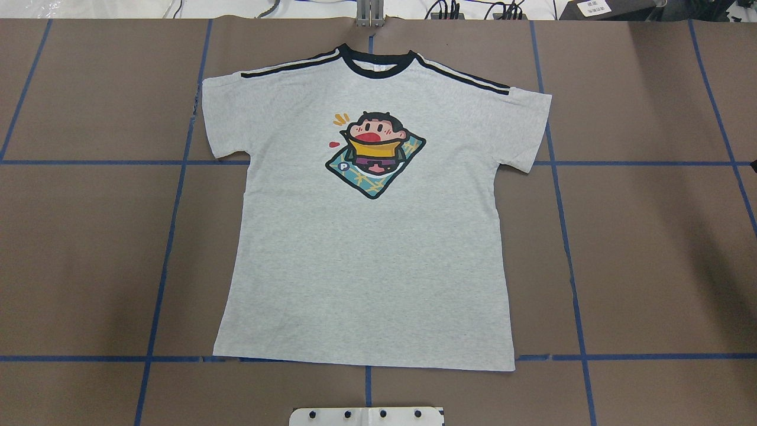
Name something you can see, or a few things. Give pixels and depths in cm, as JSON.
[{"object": "black power strip plugs", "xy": [513, 11], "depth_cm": 113.1}, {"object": "aluminium frame post", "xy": [370, 13], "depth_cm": 99.2}]
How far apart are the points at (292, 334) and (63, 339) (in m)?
0.420
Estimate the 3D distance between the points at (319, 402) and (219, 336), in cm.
21.8
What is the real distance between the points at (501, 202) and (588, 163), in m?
0.221
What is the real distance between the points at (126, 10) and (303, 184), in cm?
80.6
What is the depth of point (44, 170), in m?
0.886
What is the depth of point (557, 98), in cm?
96.9
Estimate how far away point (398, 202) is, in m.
0.859
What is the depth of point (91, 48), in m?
0.997
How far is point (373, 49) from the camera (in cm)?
101.2
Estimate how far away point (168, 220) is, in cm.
85.1
